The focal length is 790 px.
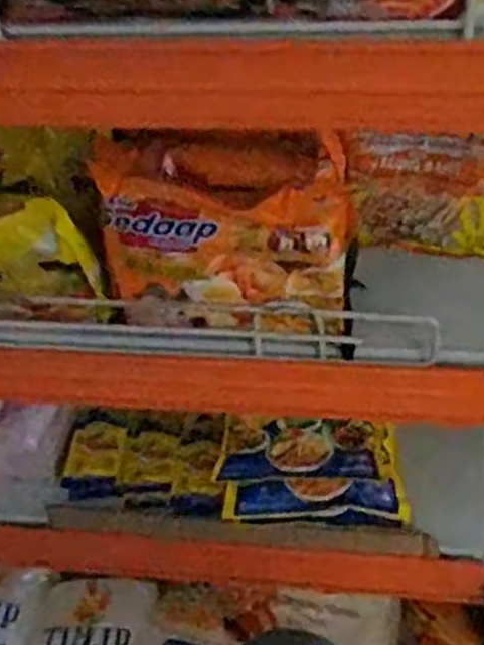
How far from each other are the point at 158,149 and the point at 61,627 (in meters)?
0.741

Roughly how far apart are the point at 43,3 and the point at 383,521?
0.457m

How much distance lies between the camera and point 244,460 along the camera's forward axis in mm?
647

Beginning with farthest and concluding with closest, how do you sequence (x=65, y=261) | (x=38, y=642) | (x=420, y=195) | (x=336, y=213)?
(x=38, y=642)
(x=420, y=195)
(x=65, y=261)
(x=336, y=213)

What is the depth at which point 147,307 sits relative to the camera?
0.456m

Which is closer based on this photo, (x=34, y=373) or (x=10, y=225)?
(x=10, y=225)

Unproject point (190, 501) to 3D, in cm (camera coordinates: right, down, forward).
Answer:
(-4.1, 14.6, 66.4)

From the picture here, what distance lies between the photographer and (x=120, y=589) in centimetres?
100.4

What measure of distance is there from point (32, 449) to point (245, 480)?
20.3 centimetres

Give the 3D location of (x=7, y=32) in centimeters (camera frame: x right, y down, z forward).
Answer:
(-10.0, -12.4, 33.7)

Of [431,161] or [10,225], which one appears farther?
[431,161]

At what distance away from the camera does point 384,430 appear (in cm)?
64.6

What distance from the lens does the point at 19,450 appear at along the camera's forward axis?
0.713m

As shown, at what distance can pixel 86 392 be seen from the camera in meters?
0.522

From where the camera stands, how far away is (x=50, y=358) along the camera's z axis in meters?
0.509

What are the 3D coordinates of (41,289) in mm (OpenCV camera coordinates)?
(-114, -20, 462)

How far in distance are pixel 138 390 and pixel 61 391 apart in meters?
0.056

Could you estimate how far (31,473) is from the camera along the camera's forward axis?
28.66 inches

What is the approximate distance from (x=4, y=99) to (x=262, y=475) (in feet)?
1.199

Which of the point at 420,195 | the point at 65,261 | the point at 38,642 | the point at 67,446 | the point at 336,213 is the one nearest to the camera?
the point at 336,213

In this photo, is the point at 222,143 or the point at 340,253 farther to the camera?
the point at 222,143

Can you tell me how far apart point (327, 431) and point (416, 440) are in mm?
110

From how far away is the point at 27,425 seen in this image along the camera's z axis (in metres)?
0.702
